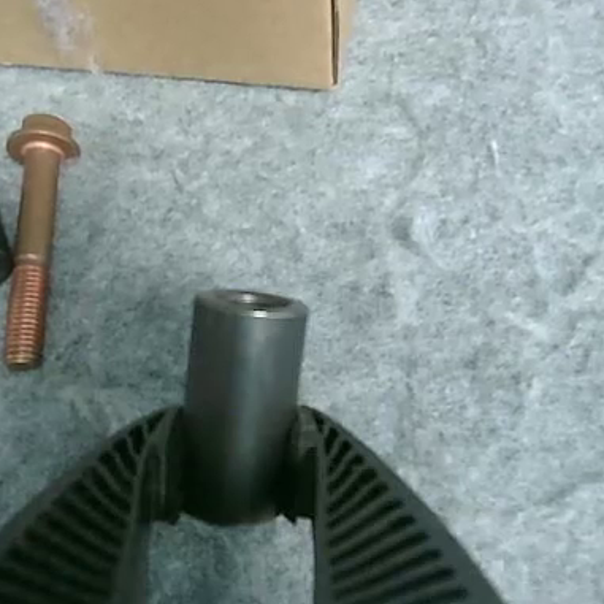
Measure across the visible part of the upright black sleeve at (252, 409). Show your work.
True size: about 1.8 cm
Edges: (183, 401), (294, 415)
Size in pixels = sqrt((294 - 183)^2 + (415 - 401)^2) = 112 px
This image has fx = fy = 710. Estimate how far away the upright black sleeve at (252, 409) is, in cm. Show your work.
Depth = focal length * true size / size in pixels = 710 * 1.8 / 112 = 11.4 cm
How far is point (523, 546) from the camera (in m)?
0.156
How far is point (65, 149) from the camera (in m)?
0.211
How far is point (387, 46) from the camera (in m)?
0.228
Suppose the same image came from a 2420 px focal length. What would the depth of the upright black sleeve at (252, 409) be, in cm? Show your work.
Depth = focal length * true size / size in pixels = 2420 * 1.8 / 112 = 38.9 cm
